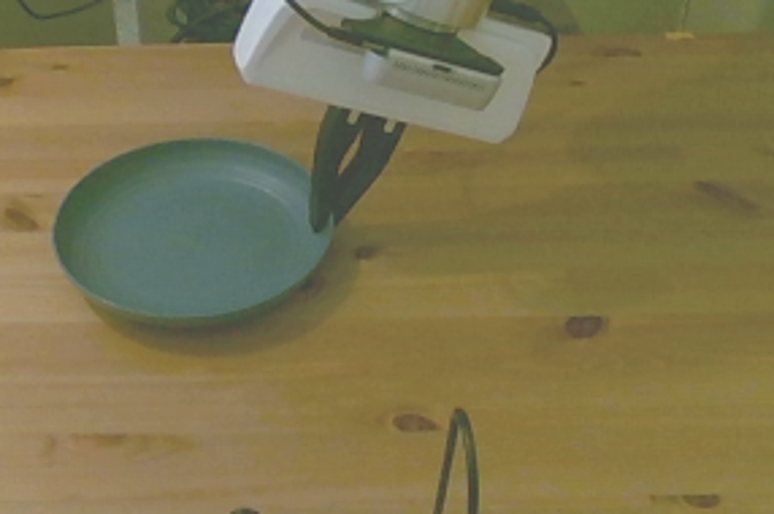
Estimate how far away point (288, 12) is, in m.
0.634
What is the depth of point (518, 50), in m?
0.682
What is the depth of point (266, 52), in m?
0.650
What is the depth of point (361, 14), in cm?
63.9
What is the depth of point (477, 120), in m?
0.702
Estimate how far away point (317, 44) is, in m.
0.655
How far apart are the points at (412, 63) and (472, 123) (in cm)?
6.4
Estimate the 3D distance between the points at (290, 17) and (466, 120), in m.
0.149
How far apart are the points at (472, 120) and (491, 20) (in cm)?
6.8
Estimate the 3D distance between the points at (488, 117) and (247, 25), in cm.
17.6
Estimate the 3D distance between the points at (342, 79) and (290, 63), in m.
0.037
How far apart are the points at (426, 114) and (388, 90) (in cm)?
3.4
